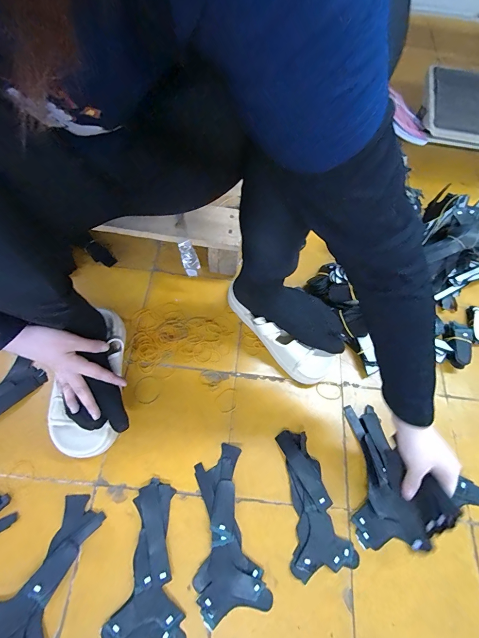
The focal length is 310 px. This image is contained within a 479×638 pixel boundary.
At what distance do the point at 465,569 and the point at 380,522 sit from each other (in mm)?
139

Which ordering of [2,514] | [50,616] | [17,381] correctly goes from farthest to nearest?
[17,381] > [2,514] > [50,616]

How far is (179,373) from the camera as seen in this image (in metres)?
0.573

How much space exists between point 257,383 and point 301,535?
240 mm

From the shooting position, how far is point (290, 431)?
1.769 ft

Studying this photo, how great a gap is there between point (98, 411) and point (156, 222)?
0.334 meters

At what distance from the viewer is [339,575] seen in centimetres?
45.9

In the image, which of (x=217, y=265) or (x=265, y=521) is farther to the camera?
(x=217, y=265)

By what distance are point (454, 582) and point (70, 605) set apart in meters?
0.549

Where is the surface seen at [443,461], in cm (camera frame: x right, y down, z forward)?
(25.6, 17.8, 39.4)

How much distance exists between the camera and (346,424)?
0.554 meters

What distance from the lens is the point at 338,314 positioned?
0.587m

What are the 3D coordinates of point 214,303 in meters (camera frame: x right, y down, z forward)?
(-0.050, -0.031, 0.636)

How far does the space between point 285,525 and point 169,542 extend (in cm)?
17.4

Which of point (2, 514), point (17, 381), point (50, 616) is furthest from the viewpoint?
point (17, 381)

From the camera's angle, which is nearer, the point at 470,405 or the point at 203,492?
the point at 203,492

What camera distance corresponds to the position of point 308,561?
0.457 metres

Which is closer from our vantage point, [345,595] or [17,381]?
[345,595]

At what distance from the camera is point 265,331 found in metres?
0.549

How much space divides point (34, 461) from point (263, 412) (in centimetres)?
37.4

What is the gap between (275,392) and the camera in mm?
573

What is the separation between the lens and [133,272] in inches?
25.60

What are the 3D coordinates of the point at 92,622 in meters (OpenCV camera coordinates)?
(-0.196, 0.404, 0.418)
